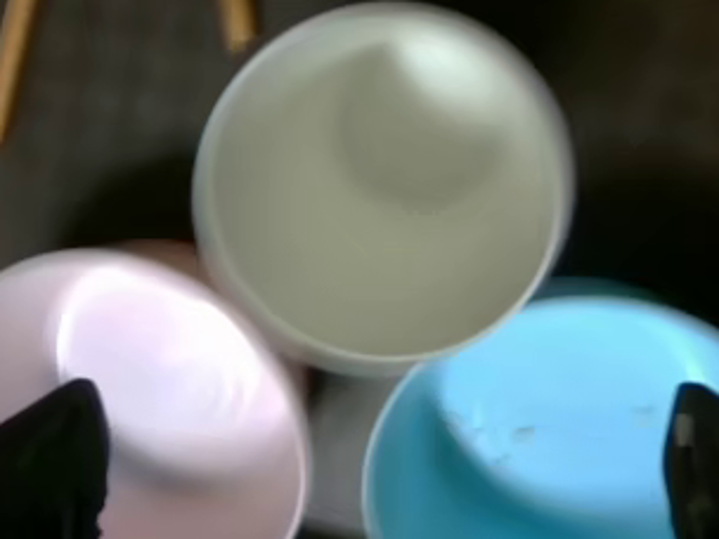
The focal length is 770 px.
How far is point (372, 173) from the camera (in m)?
0.24
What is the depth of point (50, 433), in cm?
7.9
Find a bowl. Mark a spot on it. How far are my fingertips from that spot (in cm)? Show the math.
Where the fingertips would meet: pixel (374, 451), depth ≈ 9.5 cm
Bowl: pixel (386, 159), depth ≈ 23.8 cm
Forward = object depth − fingertip depth = 23.8 − 9.5 = 14.3 cm
Right of the fingertips ≈ 0.3 cm
Down from the fingertips ≈ -3.8 cm
Distance = √(forward² + right² + down²) = √(14.3² + 0.3² + (-3.8)²) = 14.8 cm
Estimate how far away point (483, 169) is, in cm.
23.1
